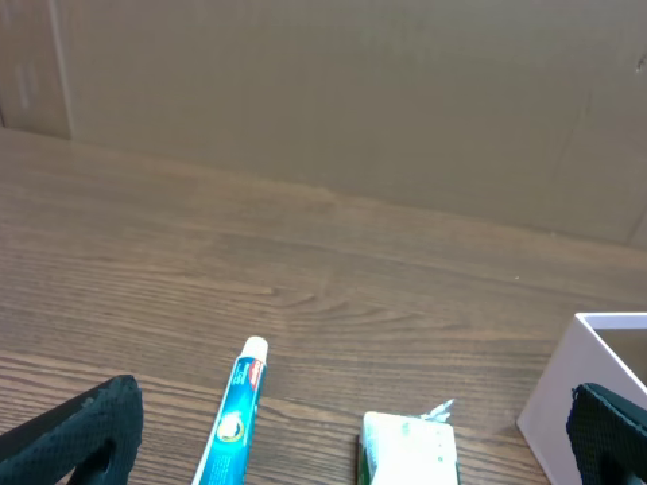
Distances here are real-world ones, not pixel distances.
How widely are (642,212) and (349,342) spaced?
49.1 cm

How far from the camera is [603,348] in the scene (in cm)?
22.4

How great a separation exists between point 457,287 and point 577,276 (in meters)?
0.173

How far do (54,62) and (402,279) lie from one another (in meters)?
0.529

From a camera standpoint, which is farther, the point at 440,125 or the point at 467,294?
the point at 440,125

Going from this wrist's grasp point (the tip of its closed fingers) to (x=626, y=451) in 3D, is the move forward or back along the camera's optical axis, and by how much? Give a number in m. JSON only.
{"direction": "back", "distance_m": 0.023}

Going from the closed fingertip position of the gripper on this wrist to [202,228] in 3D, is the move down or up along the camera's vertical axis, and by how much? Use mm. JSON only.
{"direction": "up", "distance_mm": 49}

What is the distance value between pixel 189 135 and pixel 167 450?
454 millimetres

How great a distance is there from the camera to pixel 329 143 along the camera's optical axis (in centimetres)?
59.0

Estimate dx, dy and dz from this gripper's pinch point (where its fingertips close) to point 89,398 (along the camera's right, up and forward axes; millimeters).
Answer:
(-49, 6, -13)

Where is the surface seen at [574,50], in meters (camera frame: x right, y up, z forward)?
(0.294, 0.225, 0.488)

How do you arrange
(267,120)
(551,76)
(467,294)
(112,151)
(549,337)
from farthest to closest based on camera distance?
(112,151)
(267,120)
(551,76)
(467,294)
(549,337)

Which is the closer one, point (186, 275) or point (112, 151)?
point (186, 275)

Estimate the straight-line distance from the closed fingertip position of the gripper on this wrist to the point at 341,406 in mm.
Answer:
223

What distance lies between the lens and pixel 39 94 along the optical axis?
0.620 meters

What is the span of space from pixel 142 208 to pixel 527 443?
442mm

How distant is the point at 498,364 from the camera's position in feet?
1.172

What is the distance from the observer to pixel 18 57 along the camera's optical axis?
599mm

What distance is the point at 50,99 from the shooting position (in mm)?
621

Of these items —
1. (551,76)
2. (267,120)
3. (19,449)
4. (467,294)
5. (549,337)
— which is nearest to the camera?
(19,449)

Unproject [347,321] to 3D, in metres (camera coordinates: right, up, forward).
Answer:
(0.021, -0.069, 0.381)

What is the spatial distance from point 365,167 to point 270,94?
0.513ft

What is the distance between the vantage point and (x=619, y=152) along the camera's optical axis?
53.8 cm

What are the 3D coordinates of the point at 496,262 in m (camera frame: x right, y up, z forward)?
(0.208, -0.023, 0.509)

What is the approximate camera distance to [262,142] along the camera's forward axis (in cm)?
60.3

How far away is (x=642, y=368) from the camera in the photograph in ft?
0.924

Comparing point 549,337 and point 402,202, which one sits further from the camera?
point 402,202
